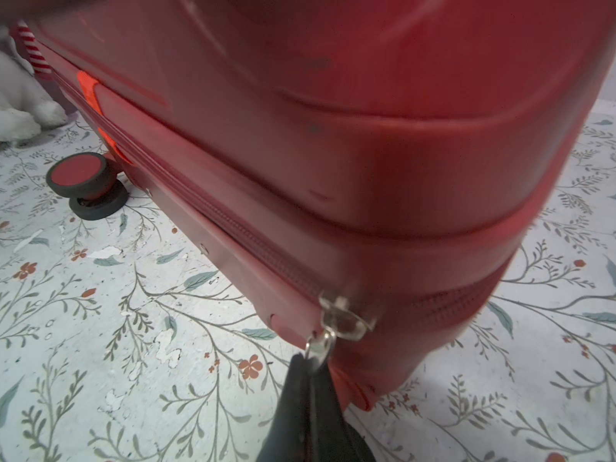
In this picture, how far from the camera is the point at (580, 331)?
Around 7.1 inches
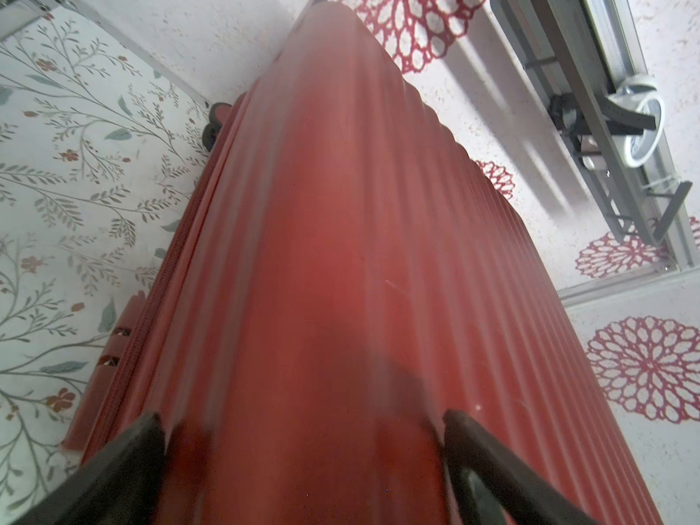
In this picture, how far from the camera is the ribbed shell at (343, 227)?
Around 4.8 inches
